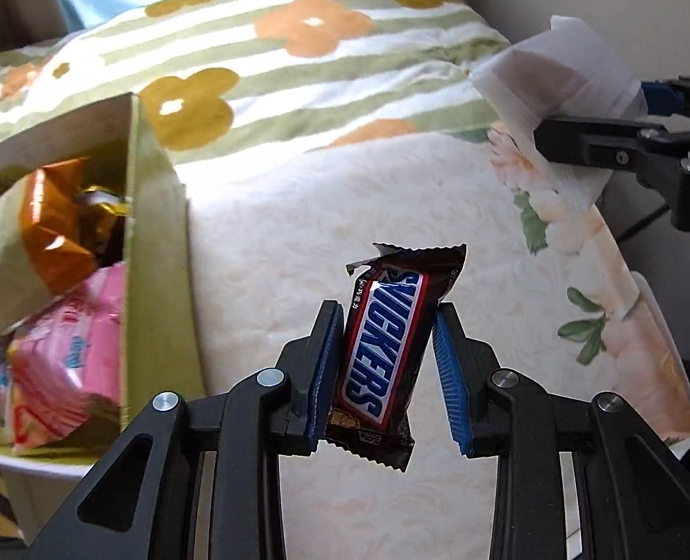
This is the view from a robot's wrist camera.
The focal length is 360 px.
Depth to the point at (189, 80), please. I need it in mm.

approx. 623 mm

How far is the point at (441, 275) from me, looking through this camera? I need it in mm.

approx. 106 mm

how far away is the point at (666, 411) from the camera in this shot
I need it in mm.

approx. 223 mm

